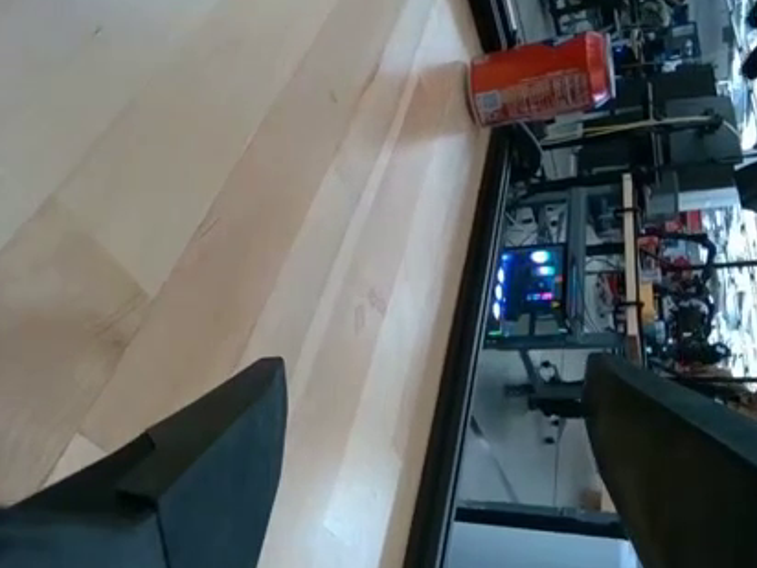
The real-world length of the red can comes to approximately 12.1 cm.
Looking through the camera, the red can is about 50.8 cm away.
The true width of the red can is 6.5 cm.
